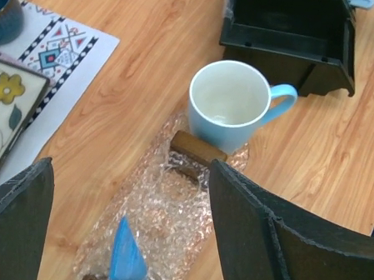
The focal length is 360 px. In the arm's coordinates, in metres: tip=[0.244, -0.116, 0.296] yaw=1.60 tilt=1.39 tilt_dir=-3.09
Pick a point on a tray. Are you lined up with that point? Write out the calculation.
Tray: at (166, 222)
Spot straight below the gripper: (155, 254)
Error right in the picture ≈ 0.011 m
Error up in the picture ≈ 0.031 m
Picture right, in the arm's axes = (cos(yaw), sin(yaw)) = (cos(1.60), sin(1.60)) = (-0.029, 1.000)
Picture up, in the arm's axes = (-sin(yaw), cos(yaw)) = (-1.000, -0.029)
Move = error right × picture right + error up × picture up = 0.011 × (-0.029, 1.000) + 0.031 × (-1.000, -0.029) = (-0.031, 0.010) m
Goal = tip + move = (0.244, -0.116) + (-0.031, 0.010) = (0.213, -0.106) m
Length of the move = √((-0.031)² + 0.010²) = 0.033 m
Lined up (within 0.02 m)? 0.033 ≥ 0.02, so no
